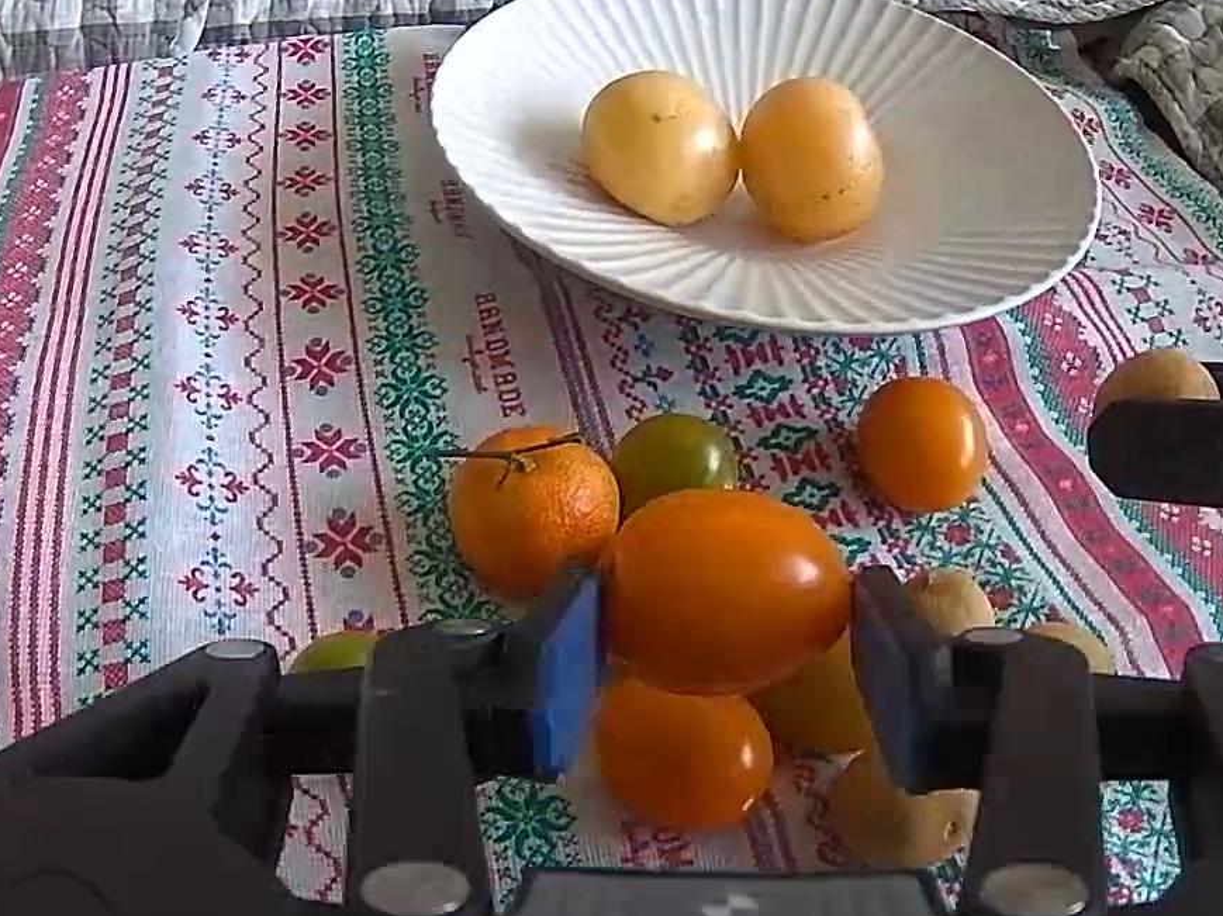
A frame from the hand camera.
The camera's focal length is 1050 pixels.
Of the white ribbed plate at pixel (988, 177) and the striped cloth at pixel (20, 393), the one in front from the camera's view is the striped cloth.
For the tan round fruit at pixel (660, 152), the width is 2 inches.
Comparing how far the tan round fruit at pixel (660, 152) and the pale yellow fruit at pixel (887, 825) are from the camera, the farther is the tan round fruit.
